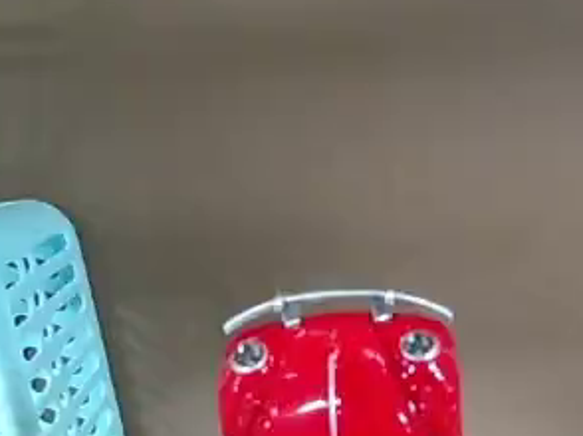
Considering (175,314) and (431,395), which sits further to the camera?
(175,314)

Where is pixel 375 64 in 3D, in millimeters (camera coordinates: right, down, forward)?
(50, -89, 455)

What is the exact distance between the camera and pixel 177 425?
0.516m

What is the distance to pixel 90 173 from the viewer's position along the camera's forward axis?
48.9 centimetres

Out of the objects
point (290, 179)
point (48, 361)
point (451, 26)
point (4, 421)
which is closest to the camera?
point (4, 421)

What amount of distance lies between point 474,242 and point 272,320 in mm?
335

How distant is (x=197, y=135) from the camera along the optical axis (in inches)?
18.77

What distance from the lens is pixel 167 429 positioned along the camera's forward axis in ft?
1.699

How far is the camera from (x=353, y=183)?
0.470m

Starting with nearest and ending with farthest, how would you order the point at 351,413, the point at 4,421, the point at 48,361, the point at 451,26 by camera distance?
the point at 351,413, the point at 4,421, the point at 48,361, the point at 451,26

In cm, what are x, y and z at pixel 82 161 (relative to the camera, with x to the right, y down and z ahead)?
(-12.3, -3.3, 48.9)

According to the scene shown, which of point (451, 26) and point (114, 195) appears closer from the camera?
point (451, 26)

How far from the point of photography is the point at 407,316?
0.481ft

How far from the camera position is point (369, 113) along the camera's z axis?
0.461 m

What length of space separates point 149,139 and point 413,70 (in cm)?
16.2

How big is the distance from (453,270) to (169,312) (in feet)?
0.595

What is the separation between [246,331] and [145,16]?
1.160 feet

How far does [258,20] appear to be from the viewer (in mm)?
459

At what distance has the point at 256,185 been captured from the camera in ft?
1.568

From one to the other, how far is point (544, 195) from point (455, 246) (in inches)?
2.48

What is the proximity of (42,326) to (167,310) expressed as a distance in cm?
10.0

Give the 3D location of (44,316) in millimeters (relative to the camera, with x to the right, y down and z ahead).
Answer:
(-126, 52, 416)

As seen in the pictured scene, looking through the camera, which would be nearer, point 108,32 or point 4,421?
point 4,421
